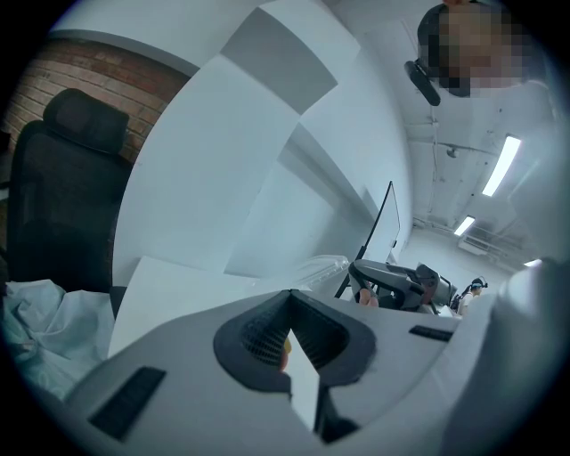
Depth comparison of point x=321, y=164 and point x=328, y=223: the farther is point x=328, y=223.
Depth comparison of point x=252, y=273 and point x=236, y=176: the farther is point x=252, y=273.
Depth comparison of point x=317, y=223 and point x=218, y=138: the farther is point x=317, y=223.
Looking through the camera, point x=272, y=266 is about 33.8 inches away.
